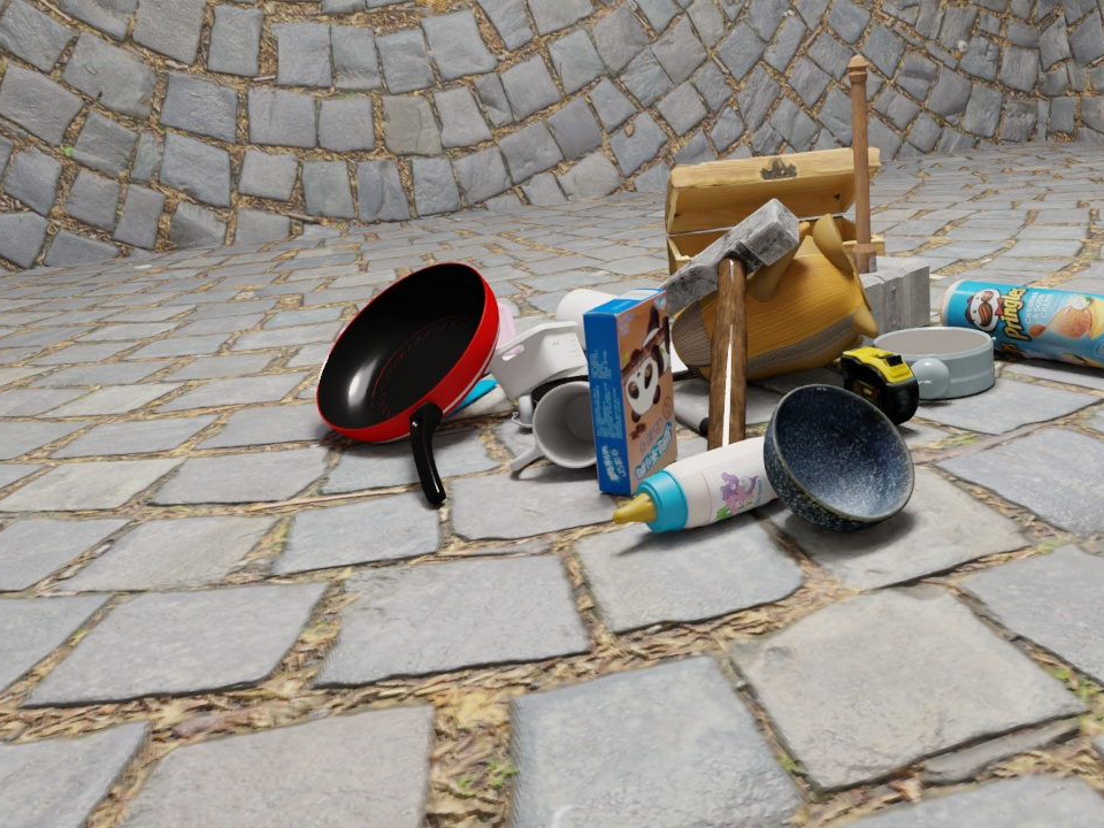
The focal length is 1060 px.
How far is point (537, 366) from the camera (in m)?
1.079
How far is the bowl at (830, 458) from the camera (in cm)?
76.1
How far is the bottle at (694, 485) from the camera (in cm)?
77.7
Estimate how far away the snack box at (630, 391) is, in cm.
86.0
